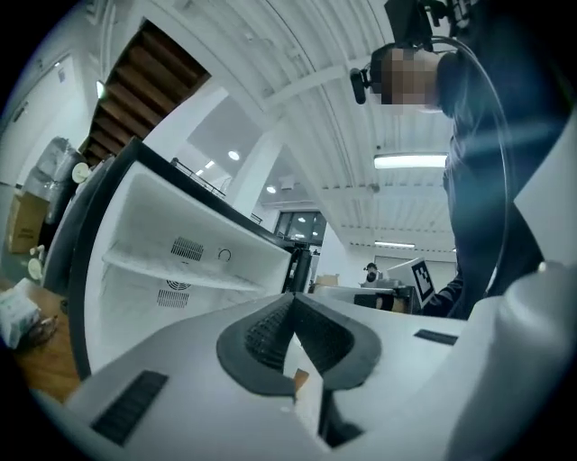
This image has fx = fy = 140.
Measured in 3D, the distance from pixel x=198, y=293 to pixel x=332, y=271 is 5.63 m.
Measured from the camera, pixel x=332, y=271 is 5.36 m away.
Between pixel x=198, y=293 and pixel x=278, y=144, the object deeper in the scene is pixel x=278, y=144.
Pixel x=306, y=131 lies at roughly 1.65 m from the camera.
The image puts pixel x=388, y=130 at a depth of 1.20 m.
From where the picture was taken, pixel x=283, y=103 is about 1.34 m away.
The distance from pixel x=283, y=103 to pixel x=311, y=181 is 1.26 m.
